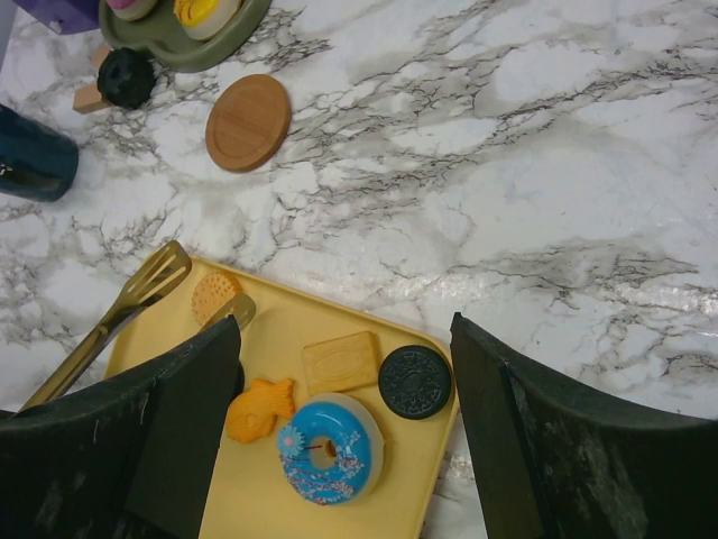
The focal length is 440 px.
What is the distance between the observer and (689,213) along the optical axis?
0.240 metres

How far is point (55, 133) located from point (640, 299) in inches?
22.63

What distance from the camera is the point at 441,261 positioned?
11.62 inches

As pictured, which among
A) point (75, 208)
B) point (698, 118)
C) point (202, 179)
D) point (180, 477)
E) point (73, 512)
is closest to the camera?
point (73, 512)

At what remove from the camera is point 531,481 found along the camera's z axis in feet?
0.265

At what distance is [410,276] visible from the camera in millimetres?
303

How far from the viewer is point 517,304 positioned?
269mm

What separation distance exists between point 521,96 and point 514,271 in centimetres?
11.9

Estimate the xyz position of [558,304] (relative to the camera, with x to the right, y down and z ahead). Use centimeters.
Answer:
(11.6, 1.9, 26.0)

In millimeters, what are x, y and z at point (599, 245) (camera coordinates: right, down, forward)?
(139, -16, 256)

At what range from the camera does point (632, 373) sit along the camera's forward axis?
238 millimetres

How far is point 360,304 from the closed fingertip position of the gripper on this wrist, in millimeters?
165

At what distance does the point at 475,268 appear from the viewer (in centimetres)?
28.5

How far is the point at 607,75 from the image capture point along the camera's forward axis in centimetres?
27.1

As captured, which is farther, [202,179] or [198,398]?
[202,179]

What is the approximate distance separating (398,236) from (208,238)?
7.06 inches

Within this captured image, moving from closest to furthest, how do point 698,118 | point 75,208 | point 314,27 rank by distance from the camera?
point 698,118 < point 314,27 < point 75,208

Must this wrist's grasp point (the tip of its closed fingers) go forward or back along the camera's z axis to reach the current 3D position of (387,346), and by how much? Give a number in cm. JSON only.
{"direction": "forward", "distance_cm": 14.7}

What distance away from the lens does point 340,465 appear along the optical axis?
0.264m

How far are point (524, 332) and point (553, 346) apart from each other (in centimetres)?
1.8

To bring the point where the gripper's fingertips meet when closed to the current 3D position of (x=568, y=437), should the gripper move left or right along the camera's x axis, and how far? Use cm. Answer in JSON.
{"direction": "right", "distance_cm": 3.7}

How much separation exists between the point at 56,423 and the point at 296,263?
279mm

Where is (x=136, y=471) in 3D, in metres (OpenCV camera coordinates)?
(-0.042, 0.037, 0.082)

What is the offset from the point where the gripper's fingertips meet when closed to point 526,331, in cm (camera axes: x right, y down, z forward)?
(10.5, 1.6, 11.6)

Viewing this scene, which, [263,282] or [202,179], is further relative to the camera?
[202,179]

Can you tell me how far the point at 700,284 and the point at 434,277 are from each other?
0.480 feet

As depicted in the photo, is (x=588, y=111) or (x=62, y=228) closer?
(x=588, y=111)
